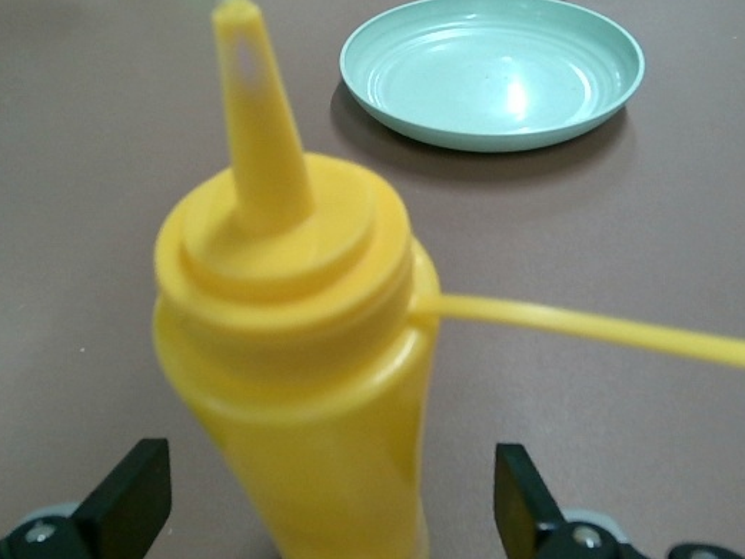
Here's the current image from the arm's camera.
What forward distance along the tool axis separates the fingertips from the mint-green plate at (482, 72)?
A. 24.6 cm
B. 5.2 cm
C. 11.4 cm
A

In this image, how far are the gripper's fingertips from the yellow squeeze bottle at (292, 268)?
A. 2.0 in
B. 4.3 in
B

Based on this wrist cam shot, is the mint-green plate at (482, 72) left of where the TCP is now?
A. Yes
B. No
B

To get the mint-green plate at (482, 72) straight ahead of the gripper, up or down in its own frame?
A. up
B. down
A

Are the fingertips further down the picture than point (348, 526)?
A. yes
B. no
B

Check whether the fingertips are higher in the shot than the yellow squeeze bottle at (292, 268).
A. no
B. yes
A

